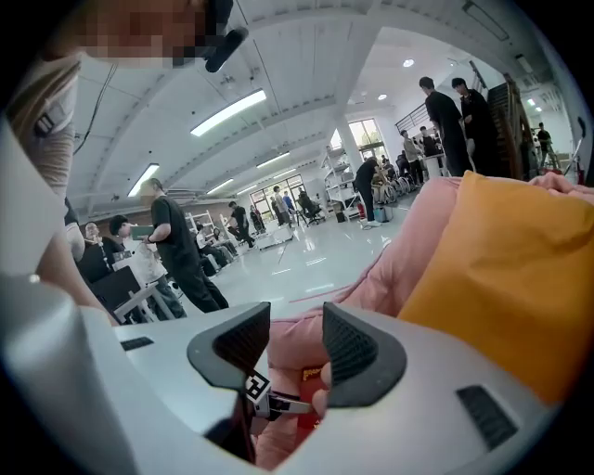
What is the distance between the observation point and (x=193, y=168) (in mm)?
2892

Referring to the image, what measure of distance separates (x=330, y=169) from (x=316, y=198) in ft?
4.395

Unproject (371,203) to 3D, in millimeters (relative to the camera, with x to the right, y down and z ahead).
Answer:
(1489, -645, 2567)

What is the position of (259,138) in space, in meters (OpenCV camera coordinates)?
(-0.976, -2.550, 3.191)

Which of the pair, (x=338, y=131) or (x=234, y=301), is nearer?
(x=234, y=301)

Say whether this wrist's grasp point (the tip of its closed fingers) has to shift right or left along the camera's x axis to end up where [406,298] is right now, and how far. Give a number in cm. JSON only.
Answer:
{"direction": "right", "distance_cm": 26.0}

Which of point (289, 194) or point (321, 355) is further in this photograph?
point (289, 194)

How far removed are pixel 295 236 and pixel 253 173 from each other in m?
2.522

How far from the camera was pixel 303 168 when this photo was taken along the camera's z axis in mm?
4469

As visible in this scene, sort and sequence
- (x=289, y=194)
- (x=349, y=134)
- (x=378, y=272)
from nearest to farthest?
(x=378, y=272)
(x=349, y=134)
(x=289, y=194)

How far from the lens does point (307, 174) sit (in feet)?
14.840

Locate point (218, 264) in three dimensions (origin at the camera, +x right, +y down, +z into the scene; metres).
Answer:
(-2.251, 0.833, 3.710)

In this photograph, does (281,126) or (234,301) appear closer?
(234,301)

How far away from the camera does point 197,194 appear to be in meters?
4.294

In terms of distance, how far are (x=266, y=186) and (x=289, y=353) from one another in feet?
15.235

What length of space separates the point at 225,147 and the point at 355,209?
3.511 metres

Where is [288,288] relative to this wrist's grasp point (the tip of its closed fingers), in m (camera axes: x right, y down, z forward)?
(-0.100, 0.609, 1.583)

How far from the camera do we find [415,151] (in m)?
2.714

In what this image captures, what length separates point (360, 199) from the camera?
128.05 inches

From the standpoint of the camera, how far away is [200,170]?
11.197 feet

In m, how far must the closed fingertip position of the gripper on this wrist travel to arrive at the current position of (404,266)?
0.318

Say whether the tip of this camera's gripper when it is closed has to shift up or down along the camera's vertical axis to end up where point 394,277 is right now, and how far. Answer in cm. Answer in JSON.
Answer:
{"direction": "down", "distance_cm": 5.1}

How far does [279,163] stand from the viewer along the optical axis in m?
4.307

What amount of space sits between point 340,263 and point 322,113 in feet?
11.659

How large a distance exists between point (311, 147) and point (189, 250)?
4615mm

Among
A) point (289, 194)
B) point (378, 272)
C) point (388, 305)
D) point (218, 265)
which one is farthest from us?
point (289, 194)

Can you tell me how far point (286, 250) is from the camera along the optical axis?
3.130m
